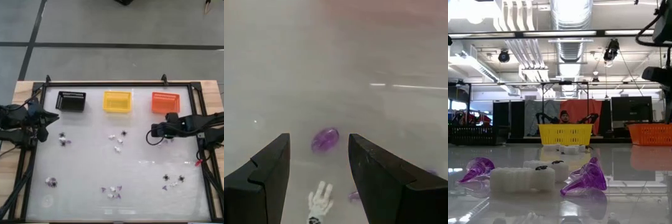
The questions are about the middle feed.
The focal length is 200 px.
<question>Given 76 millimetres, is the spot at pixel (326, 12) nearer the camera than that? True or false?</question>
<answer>False</answer>
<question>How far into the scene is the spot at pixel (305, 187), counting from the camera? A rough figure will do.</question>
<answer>~158 millimetres</answer>
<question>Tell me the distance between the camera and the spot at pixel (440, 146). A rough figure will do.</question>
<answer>~150 millimetres</answer>
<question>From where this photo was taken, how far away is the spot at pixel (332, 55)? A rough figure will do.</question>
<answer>~157 millimetres</answer>
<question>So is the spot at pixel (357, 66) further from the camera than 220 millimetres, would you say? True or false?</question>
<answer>False</answer>
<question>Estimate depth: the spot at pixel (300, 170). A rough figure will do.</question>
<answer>~159 millimetres</answer>
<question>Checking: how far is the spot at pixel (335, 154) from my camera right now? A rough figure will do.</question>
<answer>~156 millimetres</answer>
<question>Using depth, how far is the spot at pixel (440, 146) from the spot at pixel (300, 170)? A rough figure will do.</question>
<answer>~102 millimetres</answer>
